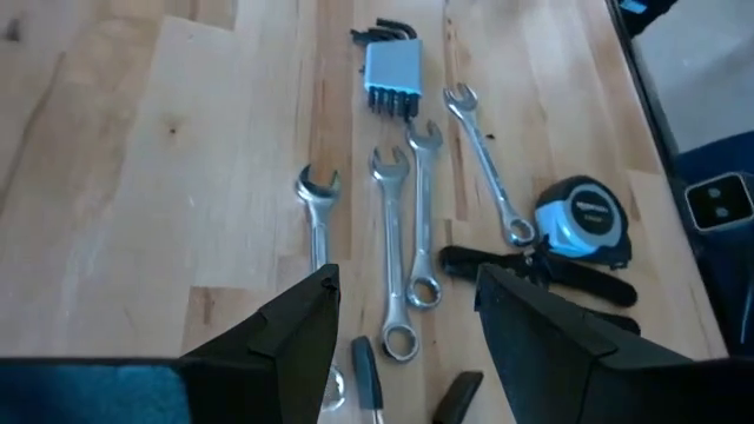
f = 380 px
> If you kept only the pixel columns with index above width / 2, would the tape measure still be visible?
yes
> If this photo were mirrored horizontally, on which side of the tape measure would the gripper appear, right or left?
right
